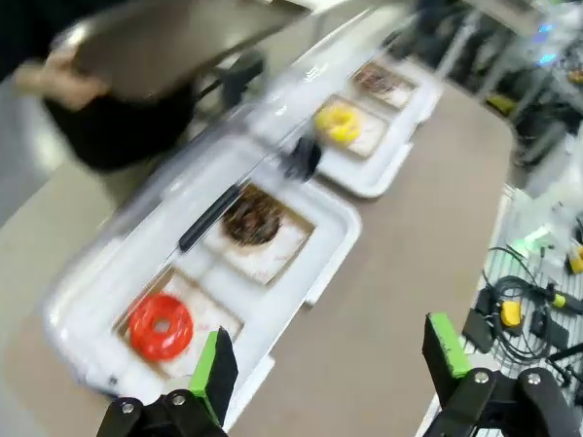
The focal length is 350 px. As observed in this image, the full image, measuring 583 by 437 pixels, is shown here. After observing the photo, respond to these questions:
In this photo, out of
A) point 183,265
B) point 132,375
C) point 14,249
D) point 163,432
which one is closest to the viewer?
point 163,432

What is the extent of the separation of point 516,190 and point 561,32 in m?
1.675

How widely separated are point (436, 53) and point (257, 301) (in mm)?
2342

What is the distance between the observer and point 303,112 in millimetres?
470

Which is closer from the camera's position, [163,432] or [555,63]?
[163,432]

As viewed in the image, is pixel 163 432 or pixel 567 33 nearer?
pixel 163 432

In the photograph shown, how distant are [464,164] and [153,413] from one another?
803mm

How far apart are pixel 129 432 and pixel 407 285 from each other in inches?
21.49

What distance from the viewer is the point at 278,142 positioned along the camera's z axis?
42.8cm

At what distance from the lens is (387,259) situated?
586 mm

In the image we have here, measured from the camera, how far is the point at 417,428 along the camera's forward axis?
44.6cm

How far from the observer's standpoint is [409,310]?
0.545 metres

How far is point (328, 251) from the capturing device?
1.837ft

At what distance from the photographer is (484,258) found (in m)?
0.621

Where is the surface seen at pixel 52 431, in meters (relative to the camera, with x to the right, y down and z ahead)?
(-0.344, 0.300, 0.352)

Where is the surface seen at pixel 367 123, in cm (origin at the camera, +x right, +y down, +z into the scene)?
(16.2, -20.5, 72.6)

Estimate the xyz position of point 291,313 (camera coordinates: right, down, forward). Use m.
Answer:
(0.000, 0.138, 0.498)

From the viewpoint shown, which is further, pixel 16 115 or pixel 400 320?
pixel 16 115

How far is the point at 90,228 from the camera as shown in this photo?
1.441 m

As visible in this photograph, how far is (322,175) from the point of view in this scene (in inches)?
25.43

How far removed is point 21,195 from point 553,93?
134.26 inches

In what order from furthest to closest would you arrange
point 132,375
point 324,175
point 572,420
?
point 324,175, point 132,375, point 572,420

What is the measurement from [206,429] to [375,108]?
76.8 centimetres
